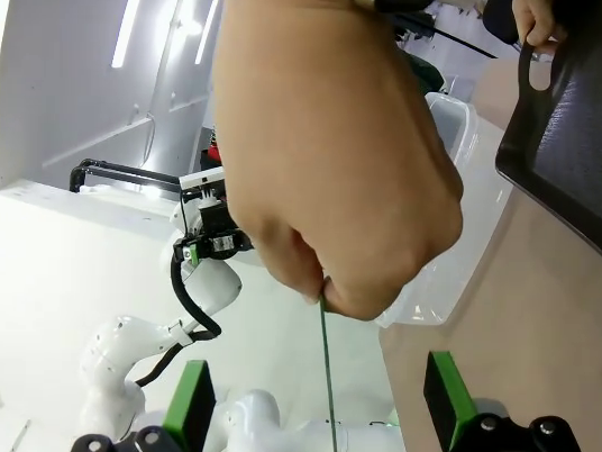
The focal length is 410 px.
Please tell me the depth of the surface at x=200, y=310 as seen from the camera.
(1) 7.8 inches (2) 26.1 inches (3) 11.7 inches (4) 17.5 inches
2
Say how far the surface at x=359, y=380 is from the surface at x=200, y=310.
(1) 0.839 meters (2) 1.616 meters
2
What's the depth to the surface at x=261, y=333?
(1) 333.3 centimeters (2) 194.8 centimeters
2
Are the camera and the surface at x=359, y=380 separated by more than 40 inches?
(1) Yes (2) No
1
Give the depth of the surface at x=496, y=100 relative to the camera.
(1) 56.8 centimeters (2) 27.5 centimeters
1
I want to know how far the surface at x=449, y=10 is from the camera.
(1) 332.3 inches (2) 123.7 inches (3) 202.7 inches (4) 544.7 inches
2
